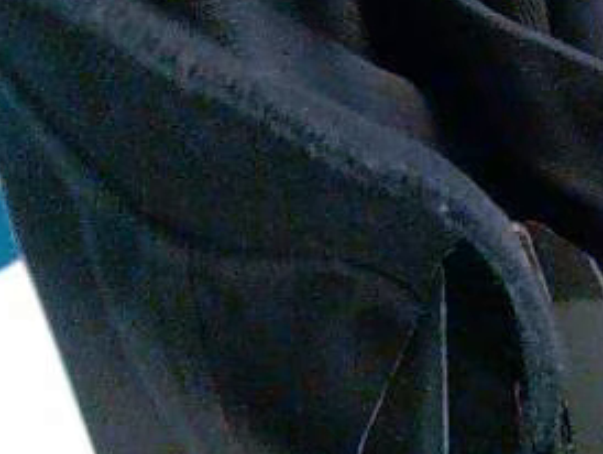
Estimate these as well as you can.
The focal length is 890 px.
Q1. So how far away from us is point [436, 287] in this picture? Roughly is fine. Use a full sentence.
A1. In this image, the depth of point [436, 287] is roughly 3 inches.

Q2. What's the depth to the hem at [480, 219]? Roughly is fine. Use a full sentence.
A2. The estimated depth of the hem at [480, 219] from the camera is 3 inches.

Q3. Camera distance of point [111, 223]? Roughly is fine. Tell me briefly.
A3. The photo places point [111, 223] at a depth of 5 inches.

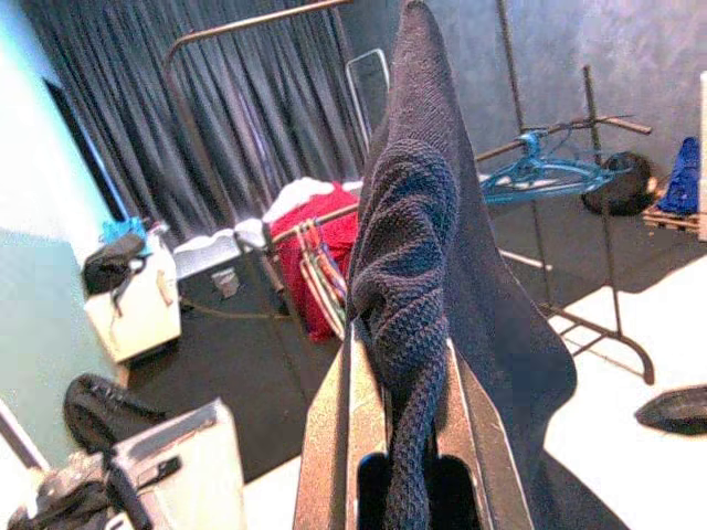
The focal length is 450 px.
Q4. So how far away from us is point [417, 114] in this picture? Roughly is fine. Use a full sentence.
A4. In this image, the depth of point [417, 114] is roughly 4 inches.

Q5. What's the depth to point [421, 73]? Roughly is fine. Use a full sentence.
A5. The estimated depth of point [421, 73] from the camera is 5 inches.

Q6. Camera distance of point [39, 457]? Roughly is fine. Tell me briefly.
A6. The photo places point [39, 457] at a depth of 45 inches.

